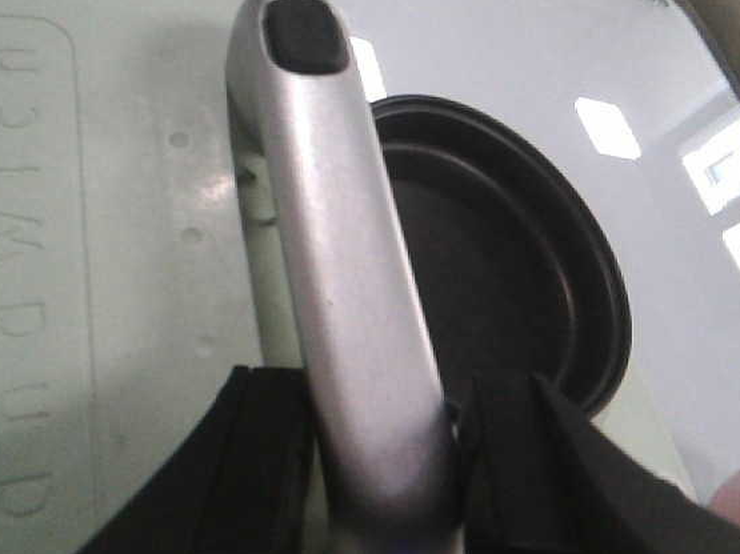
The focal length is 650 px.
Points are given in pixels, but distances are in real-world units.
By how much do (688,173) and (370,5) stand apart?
0.337m

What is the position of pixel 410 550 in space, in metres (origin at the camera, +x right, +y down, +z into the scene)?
(0.006, 0.041, 0.100)

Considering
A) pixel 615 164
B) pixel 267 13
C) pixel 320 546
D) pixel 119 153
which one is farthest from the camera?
pixel 615 164

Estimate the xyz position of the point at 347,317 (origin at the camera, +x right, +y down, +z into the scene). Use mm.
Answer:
(-4, 7, 110)

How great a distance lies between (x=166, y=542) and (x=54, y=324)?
0.077 m

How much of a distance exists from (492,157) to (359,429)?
0.252 metres

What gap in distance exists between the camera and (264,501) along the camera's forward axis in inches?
3.26

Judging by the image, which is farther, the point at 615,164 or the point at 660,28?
the point at 660,28

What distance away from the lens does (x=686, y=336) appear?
18.46 inches

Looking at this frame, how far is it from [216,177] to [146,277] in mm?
31

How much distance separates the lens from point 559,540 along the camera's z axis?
0.270 ft

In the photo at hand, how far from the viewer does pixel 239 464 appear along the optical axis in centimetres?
8.9

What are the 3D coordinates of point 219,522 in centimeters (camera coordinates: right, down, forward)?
(-1.8, 2.9, 7.9)

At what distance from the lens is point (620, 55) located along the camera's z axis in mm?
633

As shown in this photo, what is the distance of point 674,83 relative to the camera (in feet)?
2.206

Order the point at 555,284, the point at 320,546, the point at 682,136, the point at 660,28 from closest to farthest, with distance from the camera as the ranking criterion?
the point at 320,546 < the point at 555,284 < the point at 682,136 < the point at 660,28

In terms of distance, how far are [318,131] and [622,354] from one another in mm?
222

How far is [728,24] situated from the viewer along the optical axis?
1134mm

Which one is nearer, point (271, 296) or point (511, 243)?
point (271, 296)

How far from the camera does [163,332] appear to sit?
0.141 m

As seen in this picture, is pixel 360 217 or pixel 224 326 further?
pixel 224 326

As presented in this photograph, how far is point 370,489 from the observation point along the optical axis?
3.97 inches

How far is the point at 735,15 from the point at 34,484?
4.366ft
